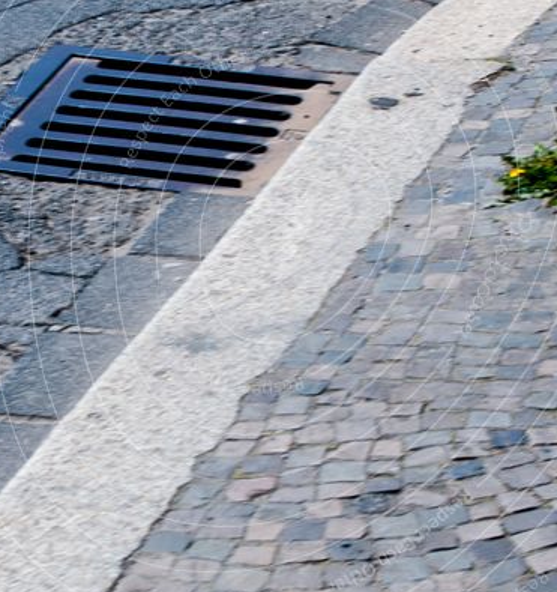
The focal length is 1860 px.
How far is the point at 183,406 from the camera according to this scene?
4.45 m

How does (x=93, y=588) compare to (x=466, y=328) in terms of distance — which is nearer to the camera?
(x=93, y=588)

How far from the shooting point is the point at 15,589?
389 centimetres

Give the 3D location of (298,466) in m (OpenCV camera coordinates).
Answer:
(0.04, 0.38, 4.14)

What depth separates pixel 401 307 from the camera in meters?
4.70

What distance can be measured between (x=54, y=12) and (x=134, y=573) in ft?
10.1

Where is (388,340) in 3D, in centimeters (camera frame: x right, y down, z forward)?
(27, 11, 457)

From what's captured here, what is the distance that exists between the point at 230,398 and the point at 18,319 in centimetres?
77

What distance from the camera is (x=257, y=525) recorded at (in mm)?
3959

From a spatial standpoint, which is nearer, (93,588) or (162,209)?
(93,588)

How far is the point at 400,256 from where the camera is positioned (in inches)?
194

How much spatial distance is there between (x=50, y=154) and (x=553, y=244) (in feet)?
5.56

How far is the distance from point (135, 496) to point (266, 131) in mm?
1942

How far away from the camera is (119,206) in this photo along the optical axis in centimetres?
547

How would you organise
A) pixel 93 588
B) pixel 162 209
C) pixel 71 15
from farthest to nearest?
pixel 71 15, pixel 162 209, pixel 93 588

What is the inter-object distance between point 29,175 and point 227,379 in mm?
1381

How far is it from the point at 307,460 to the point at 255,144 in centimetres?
179

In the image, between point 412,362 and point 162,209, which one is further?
point 162,209

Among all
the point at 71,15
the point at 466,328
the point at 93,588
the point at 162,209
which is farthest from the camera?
the point at 71,15

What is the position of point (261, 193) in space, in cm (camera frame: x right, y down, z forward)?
(-5, -30, 538)

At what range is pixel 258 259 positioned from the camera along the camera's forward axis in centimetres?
502

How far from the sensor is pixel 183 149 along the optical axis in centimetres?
574

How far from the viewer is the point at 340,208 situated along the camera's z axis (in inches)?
206
